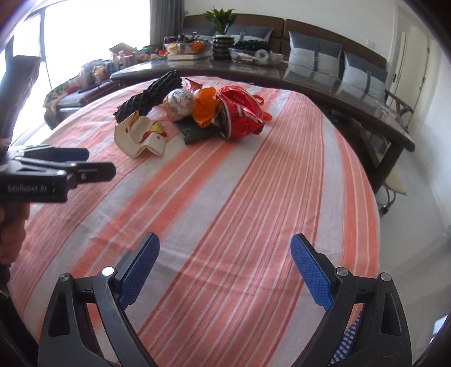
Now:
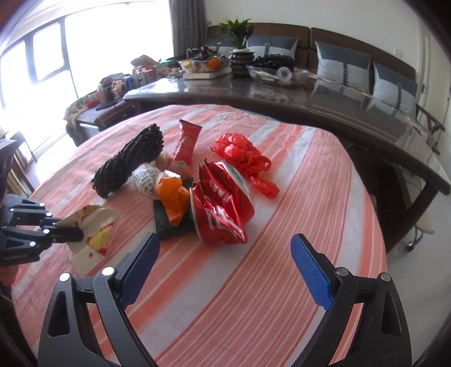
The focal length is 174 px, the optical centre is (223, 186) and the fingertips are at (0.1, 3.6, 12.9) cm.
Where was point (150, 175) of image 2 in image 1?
[188, 90]
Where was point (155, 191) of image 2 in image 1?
[193, 99]
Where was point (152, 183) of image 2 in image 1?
[191, 94]
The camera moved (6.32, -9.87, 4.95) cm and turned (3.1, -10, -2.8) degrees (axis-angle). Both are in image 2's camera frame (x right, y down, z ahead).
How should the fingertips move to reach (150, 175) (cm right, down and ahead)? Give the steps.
Same point in image 1: (188, 90)
Lens distortion: significant, but it mostly cancels in the depth
Corrected for the turn = (188, 90) rotated by (-3.1, 10, 2.8) degrees = (224, 103)
Disparity in x = 224 - 150 = 74 px
Pixels from centre = 224 - 223 = 1 px
Depth = (focal length · move right - pixels from centre · move ahead) / disparity = (174 · 6.32 - 1 · 4.95) / 74 = (1099.68 - 4.95) / 74 = 1094.73 / 74 = 14.8 cm
Right of the camera ≈ -6.6 cm
Down from the camera ≈ -1.0 cm
From the fingertips = (right, down, depth) - fingertips = (-6.6, -1.0, 14.8) - (0.1, 3.6, 12.9) = (-6.7, -4.6, 1.9) cm
Is that point where the fingertips would close? no
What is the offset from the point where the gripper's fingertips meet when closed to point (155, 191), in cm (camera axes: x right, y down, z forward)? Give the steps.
Same point in image 1: (193, 99)
Lens distortion: too large to triangulate
Estimated depth ≈ 14.8 cm
Right of the camera ≈ -6.1 cm
Down from the camera ≈ 0.4 cm
From the fingertips = (right, down, depth) - fingertips = (-6.1, 0.4, 14.8) - (0.1, 3.6, 12.9) = (-6.2, -3.2, 1.9) cm
Is that point where the fingertips would close? no
